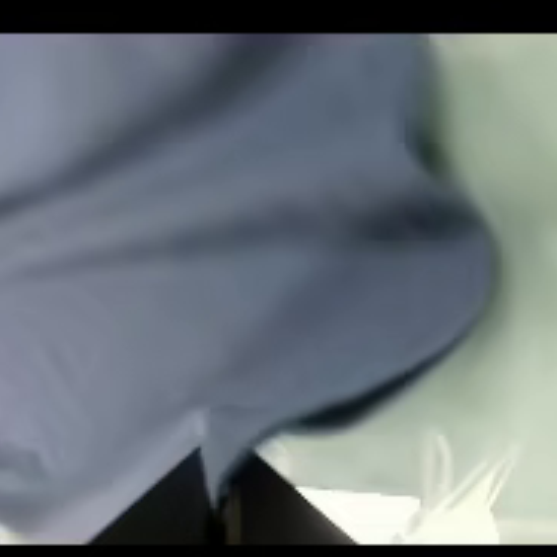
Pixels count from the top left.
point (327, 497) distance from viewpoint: 25.0cm
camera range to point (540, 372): 18.4cm
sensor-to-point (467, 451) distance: 20.7cm
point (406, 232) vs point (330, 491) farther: point (330, 491)
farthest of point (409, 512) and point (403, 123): point (409, 512)
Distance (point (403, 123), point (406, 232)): 3.0cm
